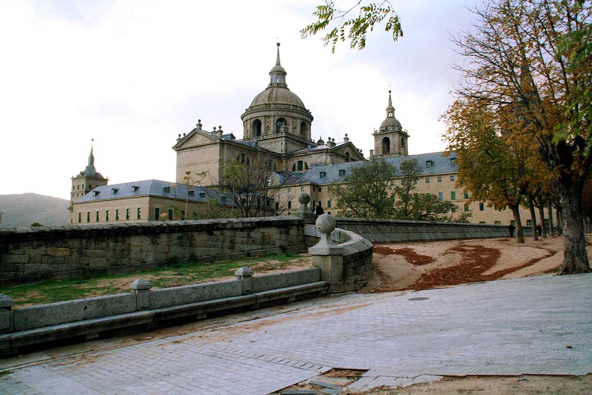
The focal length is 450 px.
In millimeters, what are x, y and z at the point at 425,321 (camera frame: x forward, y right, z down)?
(7496, 2131, 2040)

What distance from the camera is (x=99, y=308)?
815 cm

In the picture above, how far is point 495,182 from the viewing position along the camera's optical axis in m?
28.5

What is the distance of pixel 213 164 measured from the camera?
7712cm

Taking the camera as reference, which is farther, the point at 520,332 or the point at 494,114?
the point at 494,114

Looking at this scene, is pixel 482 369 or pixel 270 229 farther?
pixel 270 229

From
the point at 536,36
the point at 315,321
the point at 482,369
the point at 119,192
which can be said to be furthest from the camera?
the point at 119,192

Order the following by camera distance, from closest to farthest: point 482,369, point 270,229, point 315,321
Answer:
point 482,369 → point 315,321 → point 270,229

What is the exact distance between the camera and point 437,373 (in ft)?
15.8

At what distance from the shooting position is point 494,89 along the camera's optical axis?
15.2m

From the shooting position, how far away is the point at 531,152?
17812 mm

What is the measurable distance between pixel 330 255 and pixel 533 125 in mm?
7444

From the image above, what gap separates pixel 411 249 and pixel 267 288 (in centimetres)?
1206

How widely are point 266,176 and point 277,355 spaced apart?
34.2 meters

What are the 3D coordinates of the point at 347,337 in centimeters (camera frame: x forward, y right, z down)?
(698, 79, 215)

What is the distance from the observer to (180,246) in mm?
15609

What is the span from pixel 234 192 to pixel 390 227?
53.9 ft

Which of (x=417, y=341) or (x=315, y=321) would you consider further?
(x=315, y=321)

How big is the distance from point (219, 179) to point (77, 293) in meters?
53.0

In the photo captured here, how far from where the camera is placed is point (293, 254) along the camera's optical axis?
18.5 m

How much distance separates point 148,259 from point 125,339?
6.79 metres

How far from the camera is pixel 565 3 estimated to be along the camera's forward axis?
24.9 feet

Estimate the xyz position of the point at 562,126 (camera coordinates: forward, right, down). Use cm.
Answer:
(895, 524, -139)
